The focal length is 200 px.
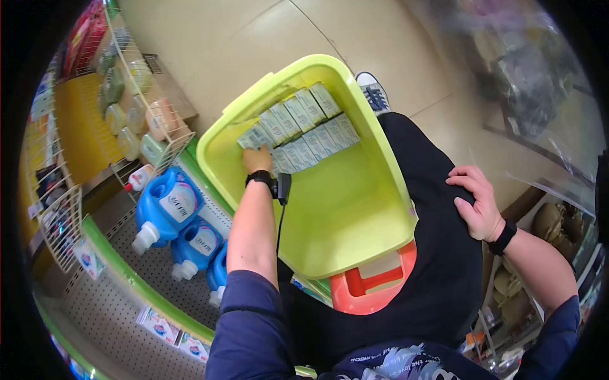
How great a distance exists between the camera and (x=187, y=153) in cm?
53.2

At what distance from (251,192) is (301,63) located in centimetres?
26.1

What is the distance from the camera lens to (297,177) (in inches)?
29.24

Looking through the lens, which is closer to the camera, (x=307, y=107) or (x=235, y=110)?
(x=235, y=110)

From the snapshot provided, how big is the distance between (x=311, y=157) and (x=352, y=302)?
0.444m

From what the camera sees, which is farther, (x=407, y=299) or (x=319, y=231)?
(x=319, y=231)

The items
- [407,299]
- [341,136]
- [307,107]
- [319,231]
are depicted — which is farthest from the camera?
[319,231]

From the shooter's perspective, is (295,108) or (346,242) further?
(346,242)

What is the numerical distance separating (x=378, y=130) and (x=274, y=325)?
35.5 cm

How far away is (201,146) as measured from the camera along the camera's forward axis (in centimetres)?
36.6

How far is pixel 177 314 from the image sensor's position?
1.004ft

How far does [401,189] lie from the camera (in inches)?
15.56

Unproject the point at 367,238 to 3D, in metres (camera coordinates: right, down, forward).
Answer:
(0.152, 0.118, 0.551)

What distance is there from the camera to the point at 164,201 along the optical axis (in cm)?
42.5

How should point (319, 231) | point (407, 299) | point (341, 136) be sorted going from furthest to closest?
point (319, 231) → point (341, 136) → point (407, 299)

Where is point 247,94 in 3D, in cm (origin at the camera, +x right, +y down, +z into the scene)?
(-13.0, -19.9, 31.9)

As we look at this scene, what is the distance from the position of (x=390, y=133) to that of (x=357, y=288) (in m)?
0.692

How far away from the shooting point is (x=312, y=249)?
63.3 cm

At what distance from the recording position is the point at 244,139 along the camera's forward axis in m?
0.500

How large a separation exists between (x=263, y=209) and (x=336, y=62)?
29.8cm

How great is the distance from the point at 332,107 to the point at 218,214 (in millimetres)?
506

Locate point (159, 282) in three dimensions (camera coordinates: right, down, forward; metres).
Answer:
(-0.627, 0.337, 0.545)

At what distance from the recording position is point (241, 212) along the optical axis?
33.2 centimetres
